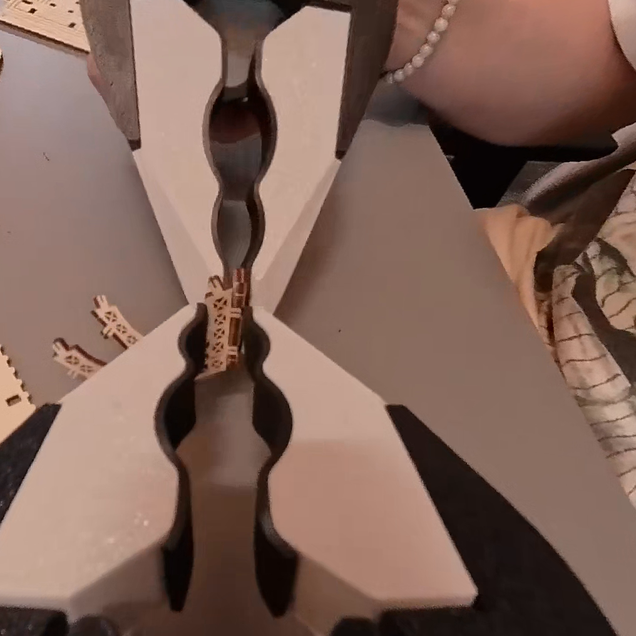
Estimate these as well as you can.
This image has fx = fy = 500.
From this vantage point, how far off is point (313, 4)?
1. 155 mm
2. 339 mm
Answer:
1
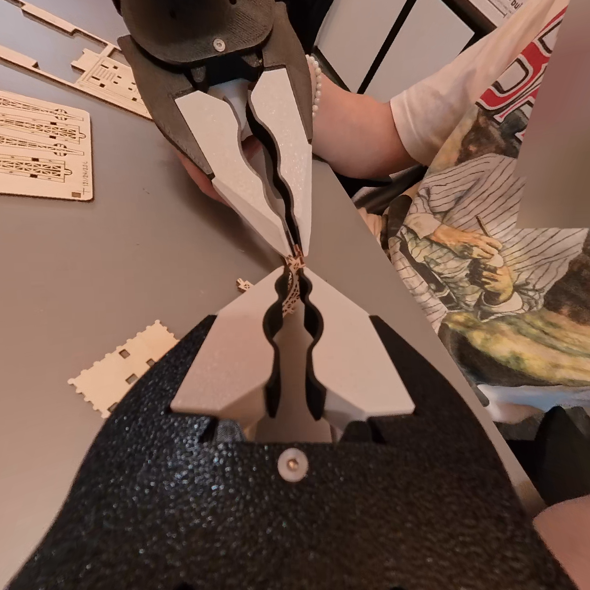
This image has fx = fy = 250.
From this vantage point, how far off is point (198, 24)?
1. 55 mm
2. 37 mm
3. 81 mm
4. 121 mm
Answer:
4
